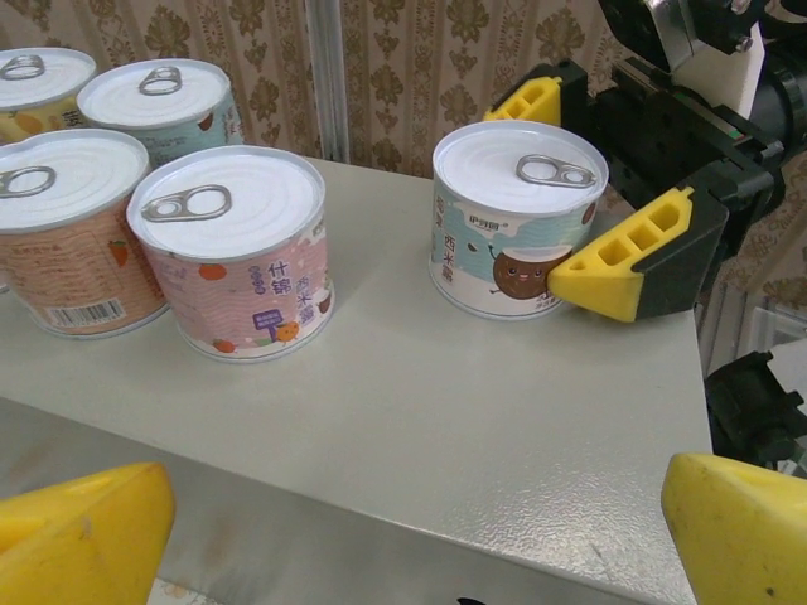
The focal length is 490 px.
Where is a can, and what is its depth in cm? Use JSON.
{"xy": [520, 185], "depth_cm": 20.2}
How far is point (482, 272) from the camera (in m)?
0.217
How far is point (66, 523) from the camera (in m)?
0.069
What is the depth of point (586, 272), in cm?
20.2
